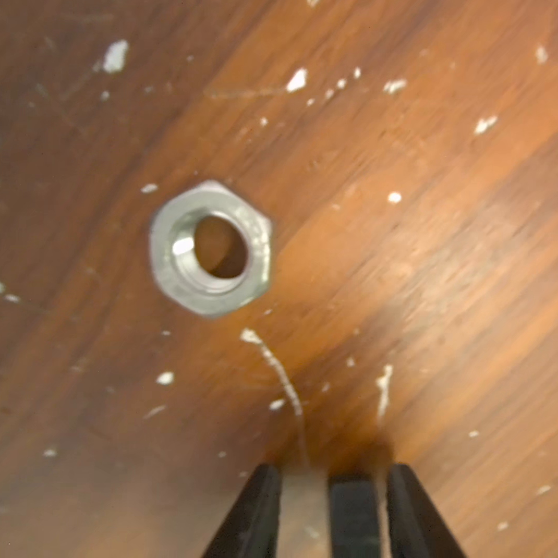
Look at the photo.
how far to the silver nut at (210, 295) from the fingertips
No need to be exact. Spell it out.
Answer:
six centimetres
